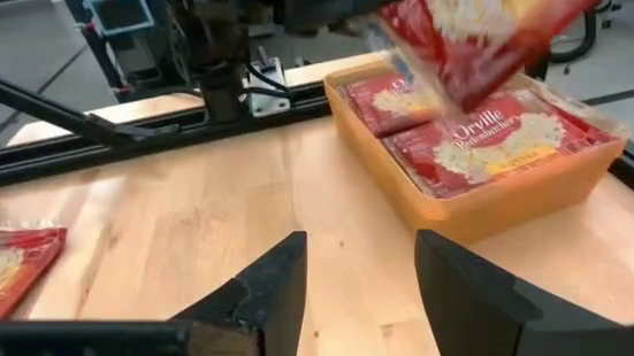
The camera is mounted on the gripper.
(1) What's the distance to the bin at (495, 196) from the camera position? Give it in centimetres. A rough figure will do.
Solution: The bin at (495, 196) lies at roughly 27 cm from the camera.
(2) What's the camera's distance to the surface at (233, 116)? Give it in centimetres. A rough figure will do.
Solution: The depth of the surface at (233, 116) is 48 cm.
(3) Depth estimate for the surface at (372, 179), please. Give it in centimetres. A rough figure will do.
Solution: The surface at (372, 179) sits 38 cm from the camera.
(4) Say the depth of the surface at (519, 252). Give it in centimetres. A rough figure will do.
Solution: The depth of the surface at (519, 252) is 29 cm.
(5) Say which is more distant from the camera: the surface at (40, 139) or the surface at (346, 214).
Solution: Ranking the surface at (40, 139) and the surface at (346, 214) by depth, the farther comes out as the surface at (40, 139).
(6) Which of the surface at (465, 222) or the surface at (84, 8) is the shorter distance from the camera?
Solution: Between the surface at (465, 222) and the surface at (84, 8), the one more in the foreground is the surface at (465, 222).
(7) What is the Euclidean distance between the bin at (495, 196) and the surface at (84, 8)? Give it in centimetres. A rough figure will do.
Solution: The Euclidean distance from the bin at (495, 196) to the surface at (84, 8) measures 257 cm.
